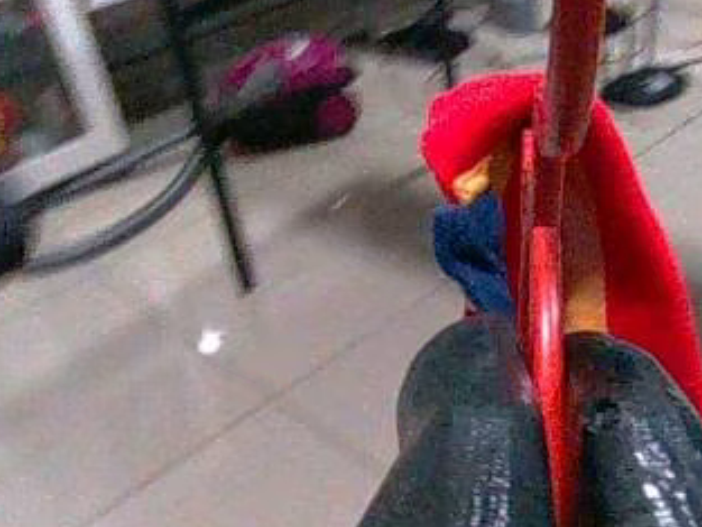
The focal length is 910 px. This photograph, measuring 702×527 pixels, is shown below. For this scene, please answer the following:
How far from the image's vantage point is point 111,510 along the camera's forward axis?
109.8 cm

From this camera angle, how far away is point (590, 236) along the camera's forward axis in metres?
0.115

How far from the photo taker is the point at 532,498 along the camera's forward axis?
6.3 cm

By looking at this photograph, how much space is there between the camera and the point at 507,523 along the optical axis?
0.197 feet

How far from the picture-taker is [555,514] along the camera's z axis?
0.219ft

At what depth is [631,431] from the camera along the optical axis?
67mm

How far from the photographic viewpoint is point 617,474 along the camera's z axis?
0.065m

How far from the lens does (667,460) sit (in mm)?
65

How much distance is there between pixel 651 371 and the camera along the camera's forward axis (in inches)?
2.98
